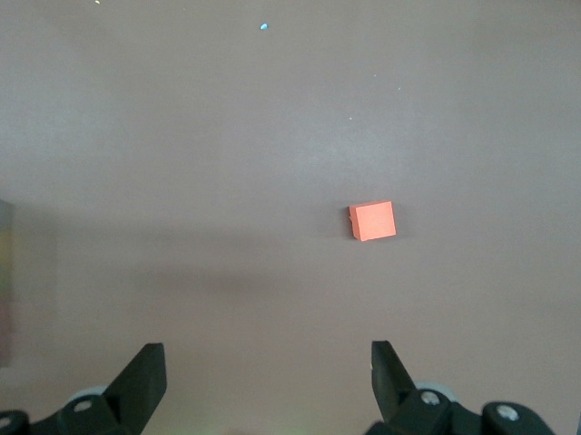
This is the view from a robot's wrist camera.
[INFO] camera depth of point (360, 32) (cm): 62
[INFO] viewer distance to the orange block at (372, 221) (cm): 60
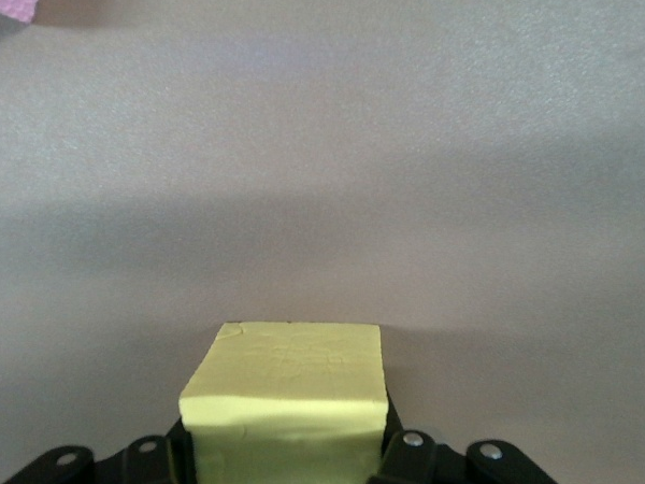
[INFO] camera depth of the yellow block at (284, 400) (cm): 11
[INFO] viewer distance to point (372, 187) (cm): 16
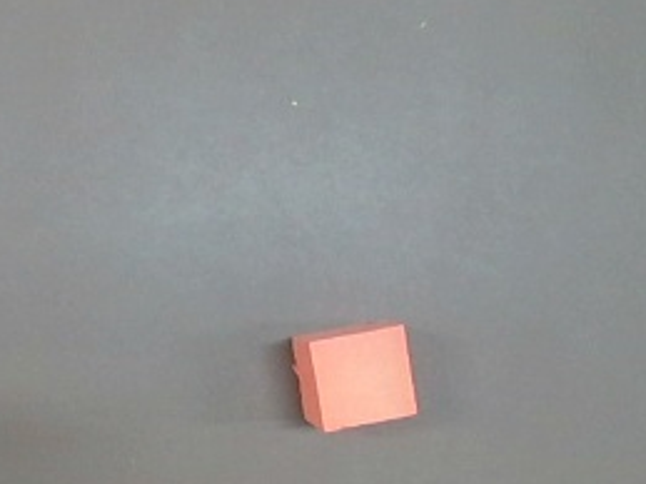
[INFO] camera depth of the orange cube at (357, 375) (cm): 62
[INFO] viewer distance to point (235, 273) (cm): 67
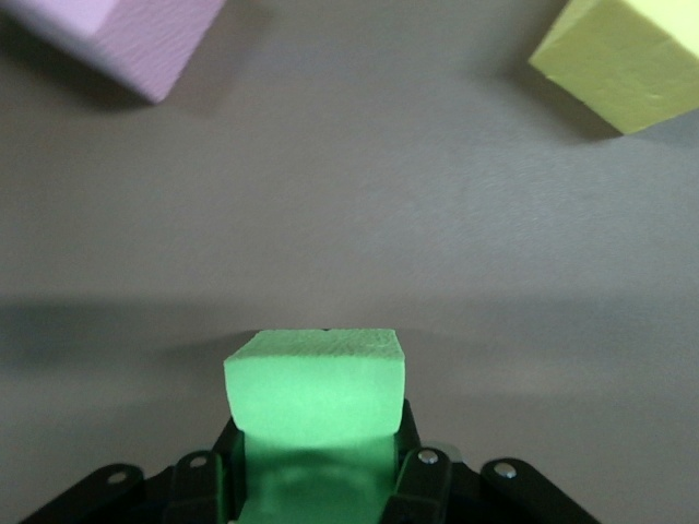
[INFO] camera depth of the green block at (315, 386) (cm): 13
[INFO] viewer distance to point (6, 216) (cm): 20
